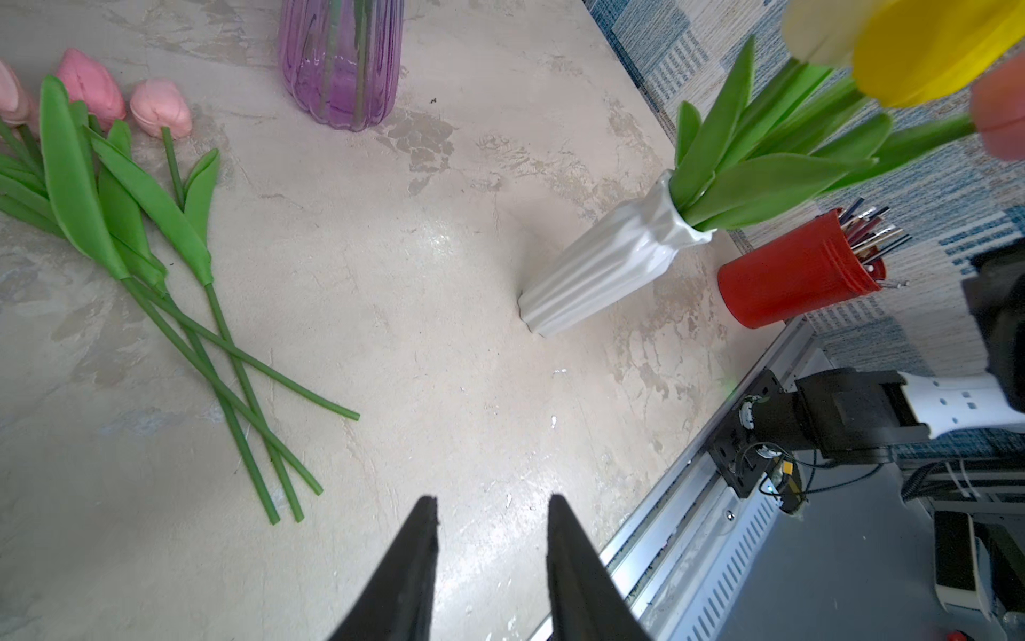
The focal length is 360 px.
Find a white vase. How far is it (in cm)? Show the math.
Location: (624, 252)
Edge pixels: (586, 231), (629, 293)
Span in pixels = √((629 − 586)² + (293 − 231)²) = 75 px
Physical span ≈ 5.6 cm
Depth = focal length × physical span / span in pixels = 360 × 5.6 / 75 = 26.9 cm
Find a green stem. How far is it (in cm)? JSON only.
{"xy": [179, 317], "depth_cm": 24.0}
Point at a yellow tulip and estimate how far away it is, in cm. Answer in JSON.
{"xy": [916, 68], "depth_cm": 11.5}
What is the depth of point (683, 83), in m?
0.69
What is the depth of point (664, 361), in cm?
44.8
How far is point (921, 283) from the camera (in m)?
0.53
